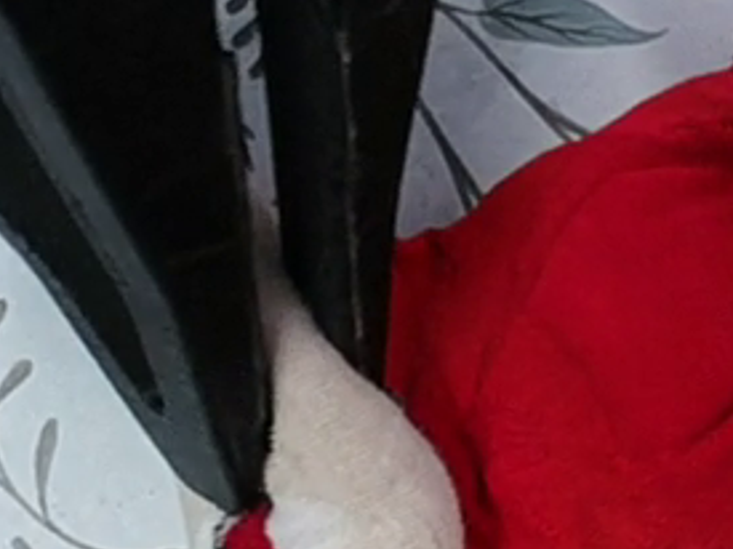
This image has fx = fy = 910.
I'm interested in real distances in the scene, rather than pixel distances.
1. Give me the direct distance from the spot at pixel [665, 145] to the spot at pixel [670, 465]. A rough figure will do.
approximately 4 centimeters
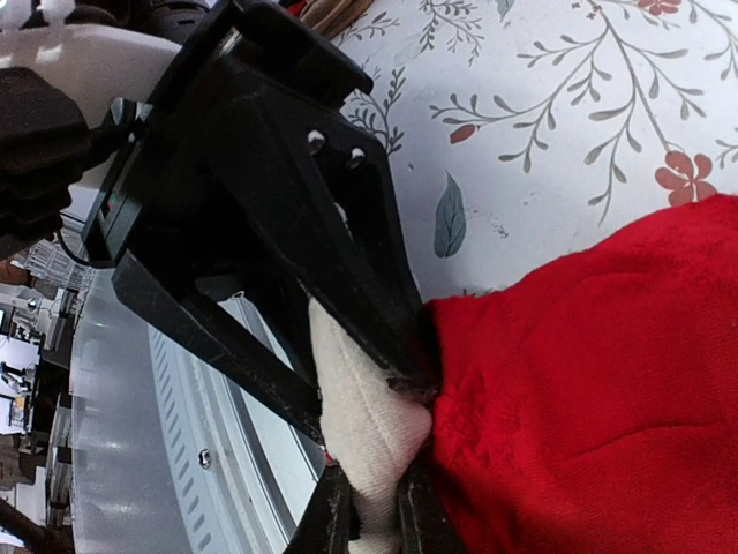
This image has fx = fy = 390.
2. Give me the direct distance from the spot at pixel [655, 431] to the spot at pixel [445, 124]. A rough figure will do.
approximately 12 centimeters
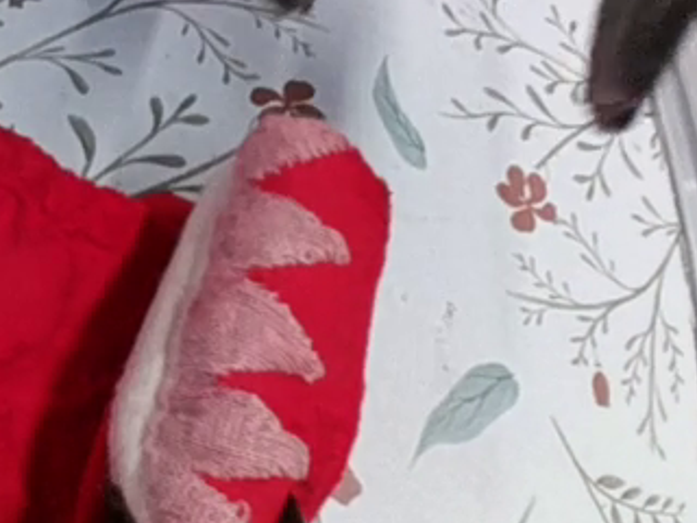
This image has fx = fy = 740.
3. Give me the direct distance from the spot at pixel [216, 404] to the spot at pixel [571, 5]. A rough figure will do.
approximately 20 centimeters
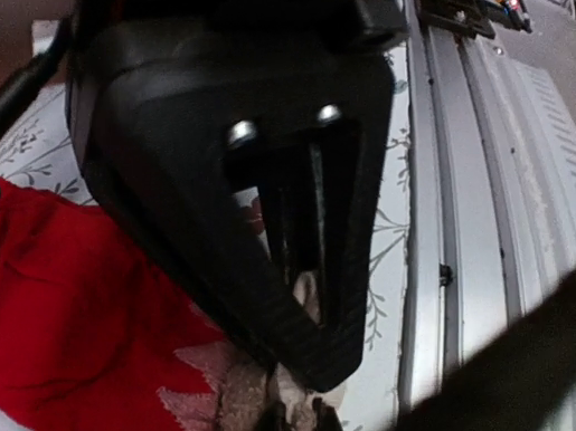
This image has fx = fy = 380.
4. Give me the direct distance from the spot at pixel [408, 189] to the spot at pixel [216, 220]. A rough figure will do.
approximately 12 centimeters
